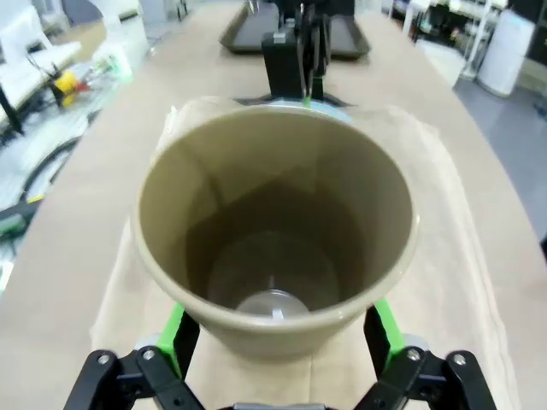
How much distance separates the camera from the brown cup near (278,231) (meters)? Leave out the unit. 0.158
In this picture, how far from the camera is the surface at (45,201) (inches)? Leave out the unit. 11.8
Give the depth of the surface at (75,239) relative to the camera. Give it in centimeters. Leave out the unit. 26.8
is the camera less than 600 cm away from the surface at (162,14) yes
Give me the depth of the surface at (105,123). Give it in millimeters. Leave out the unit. 392
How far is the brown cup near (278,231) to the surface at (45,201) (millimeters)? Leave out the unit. 313
